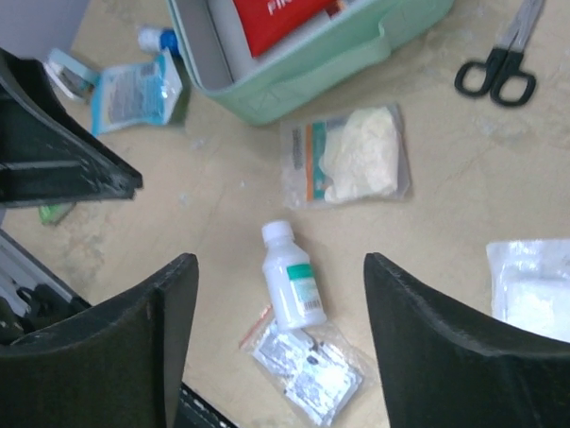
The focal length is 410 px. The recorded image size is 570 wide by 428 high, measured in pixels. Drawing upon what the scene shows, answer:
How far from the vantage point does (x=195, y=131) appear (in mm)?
495

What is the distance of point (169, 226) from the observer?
49.2 centimetres

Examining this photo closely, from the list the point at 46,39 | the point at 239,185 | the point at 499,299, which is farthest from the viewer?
the point at 46,39

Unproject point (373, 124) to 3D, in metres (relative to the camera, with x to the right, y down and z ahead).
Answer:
(0.082, -0.083, 0.382)

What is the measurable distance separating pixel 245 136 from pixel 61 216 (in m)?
0.319

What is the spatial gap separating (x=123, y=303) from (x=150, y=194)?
44.2cm

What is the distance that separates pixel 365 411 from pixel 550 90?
0.310 m

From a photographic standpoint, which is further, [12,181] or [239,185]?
[239,185]

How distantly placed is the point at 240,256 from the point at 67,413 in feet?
1.245

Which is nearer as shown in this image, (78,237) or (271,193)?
(271,193)

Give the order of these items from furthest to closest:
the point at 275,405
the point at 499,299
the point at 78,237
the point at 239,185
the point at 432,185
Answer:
the point at 78,237
the point at 239,185
the point at 275,405
the point at 432,185
the point at 499,299

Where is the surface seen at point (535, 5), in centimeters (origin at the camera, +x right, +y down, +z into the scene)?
(21.1, -17.5, 34.3)

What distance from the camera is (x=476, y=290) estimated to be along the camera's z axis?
1.087 ft

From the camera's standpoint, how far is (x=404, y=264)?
1.183 ft

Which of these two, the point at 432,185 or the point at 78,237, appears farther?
the point at 78,237

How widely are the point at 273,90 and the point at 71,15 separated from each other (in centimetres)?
46.6

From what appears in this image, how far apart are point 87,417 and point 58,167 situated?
0.215 metres

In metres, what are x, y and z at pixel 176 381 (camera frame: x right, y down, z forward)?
(-0.032, 0.049, 0.120)

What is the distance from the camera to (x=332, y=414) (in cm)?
35.7

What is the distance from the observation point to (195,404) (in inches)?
17.04

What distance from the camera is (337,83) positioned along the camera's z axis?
0.417m

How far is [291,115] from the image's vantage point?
0.436 metres

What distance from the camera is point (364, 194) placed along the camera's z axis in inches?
14.79
